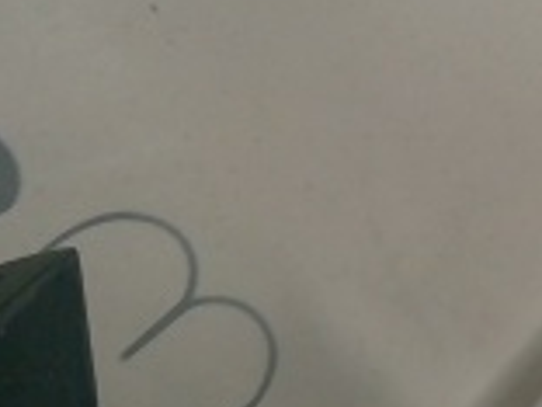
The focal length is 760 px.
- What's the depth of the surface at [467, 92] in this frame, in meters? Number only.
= 0.174
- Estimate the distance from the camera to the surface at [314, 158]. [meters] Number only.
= 0.162
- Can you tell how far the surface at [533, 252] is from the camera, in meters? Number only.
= 0.165
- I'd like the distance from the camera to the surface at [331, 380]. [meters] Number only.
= 0.149
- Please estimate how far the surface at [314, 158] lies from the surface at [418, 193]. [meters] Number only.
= 0.024
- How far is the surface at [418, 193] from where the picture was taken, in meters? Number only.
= 0.164
